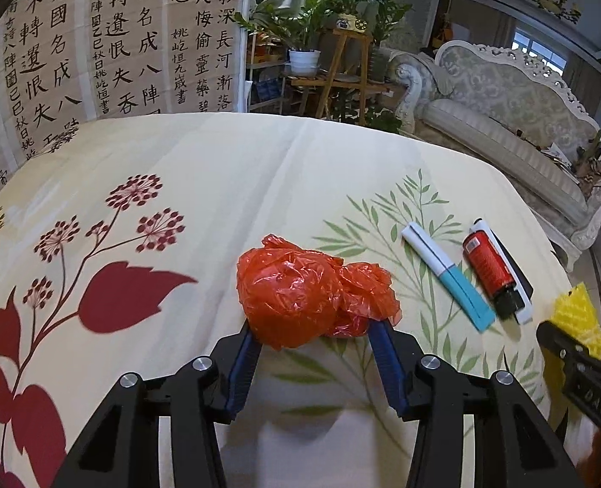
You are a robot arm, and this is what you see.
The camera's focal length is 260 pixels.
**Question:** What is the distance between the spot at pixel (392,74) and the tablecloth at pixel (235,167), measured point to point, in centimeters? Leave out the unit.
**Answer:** 164.4

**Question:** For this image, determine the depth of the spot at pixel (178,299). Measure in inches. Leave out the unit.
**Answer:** 5.3

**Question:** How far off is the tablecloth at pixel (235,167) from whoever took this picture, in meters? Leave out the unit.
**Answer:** 0.227

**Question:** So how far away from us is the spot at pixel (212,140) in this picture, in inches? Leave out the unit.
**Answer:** 10.4

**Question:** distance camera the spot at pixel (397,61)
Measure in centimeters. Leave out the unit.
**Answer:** 127.8

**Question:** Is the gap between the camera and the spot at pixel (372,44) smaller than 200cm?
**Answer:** yes

